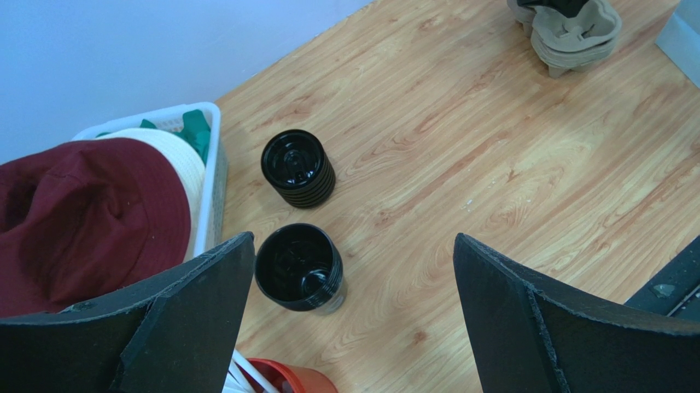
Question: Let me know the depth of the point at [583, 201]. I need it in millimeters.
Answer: 477 millimeters

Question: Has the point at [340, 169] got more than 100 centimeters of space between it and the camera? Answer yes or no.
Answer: No

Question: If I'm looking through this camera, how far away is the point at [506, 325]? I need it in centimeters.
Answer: 9.7 centimeters

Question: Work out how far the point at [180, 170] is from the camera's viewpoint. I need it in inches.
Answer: 18.6 inches

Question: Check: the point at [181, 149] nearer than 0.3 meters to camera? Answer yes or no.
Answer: No

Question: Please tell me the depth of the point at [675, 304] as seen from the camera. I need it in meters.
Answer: 0.411 meters

